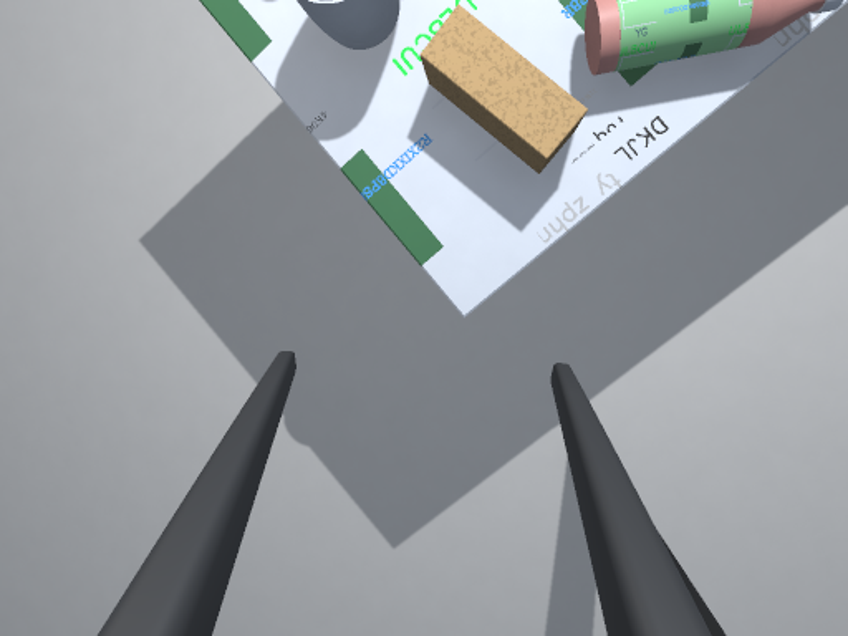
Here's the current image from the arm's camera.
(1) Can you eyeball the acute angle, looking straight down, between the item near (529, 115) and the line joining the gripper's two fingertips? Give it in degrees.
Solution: 37 degrees
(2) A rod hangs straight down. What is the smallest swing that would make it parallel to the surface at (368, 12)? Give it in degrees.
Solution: 2 degrees
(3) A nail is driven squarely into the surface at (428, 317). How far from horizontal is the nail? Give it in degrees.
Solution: 90 degrees
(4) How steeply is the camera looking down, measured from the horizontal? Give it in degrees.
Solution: 81 degrees
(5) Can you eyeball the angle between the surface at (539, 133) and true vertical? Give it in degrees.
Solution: 90 degrees
